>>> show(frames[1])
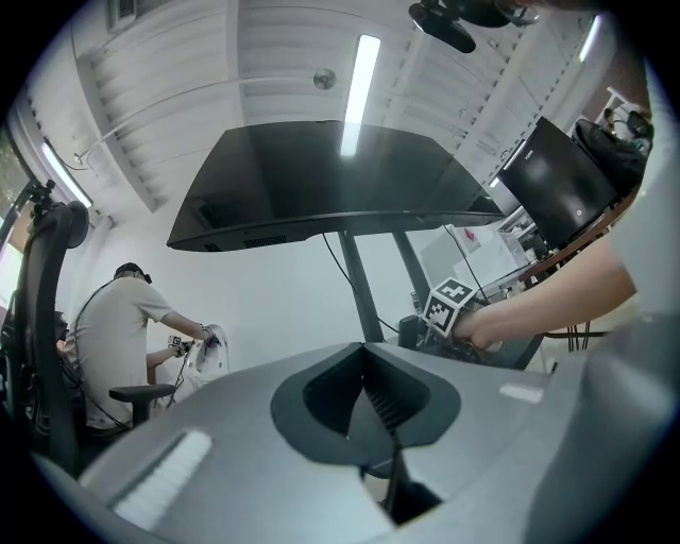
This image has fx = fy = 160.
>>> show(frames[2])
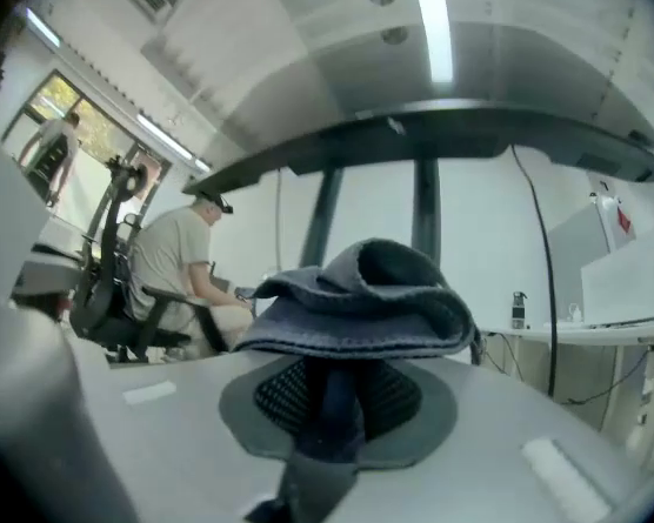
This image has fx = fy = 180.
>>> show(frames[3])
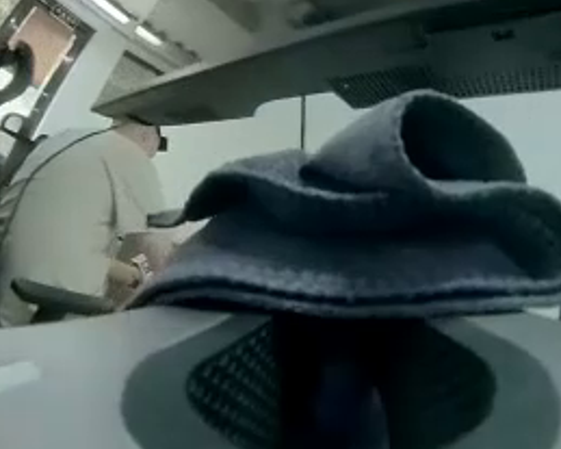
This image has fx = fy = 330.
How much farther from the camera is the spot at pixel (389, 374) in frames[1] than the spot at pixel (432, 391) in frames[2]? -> 2.7cm
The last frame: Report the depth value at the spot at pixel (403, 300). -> 7.5cm
